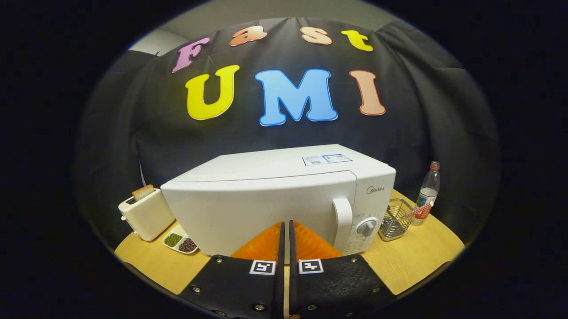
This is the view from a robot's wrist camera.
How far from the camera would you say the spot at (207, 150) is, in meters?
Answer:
approximately 0.606 meters
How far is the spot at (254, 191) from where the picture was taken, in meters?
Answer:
approximately 0.167 meters
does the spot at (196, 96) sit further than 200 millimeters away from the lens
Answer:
yes
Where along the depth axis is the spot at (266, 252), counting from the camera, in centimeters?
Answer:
approximately 8.8 centimeters
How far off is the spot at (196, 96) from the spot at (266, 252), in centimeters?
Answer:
approximately 78.9 centimeters
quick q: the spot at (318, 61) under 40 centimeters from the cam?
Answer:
no
